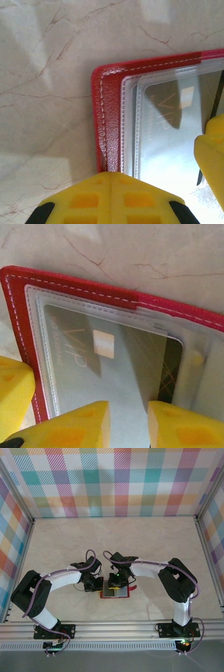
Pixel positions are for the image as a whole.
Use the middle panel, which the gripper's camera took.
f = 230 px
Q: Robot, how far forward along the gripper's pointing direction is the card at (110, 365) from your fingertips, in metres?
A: 0.009
